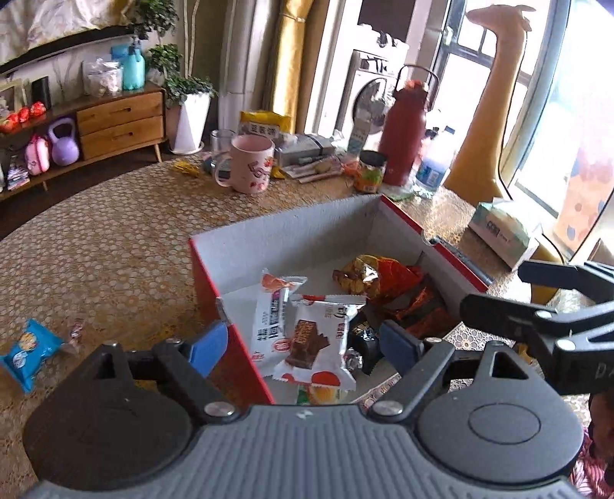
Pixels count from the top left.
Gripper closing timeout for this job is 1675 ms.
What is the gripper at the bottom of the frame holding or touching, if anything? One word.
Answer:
Box
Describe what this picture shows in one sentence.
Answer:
A black two-jaw gripper is positioned at an open red box with a pale interior holding packaged snacks, on a patterned table in a bright living space.
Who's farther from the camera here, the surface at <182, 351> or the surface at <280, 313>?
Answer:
Looks like the surface at <280, 313>.
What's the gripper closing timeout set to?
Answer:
The gripper closing timeout is 1675 ms.
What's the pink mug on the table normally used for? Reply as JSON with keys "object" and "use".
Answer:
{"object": "pink mug", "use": "drinking beverages"}
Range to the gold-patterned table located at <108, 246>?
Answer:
Maybe 390 mm.
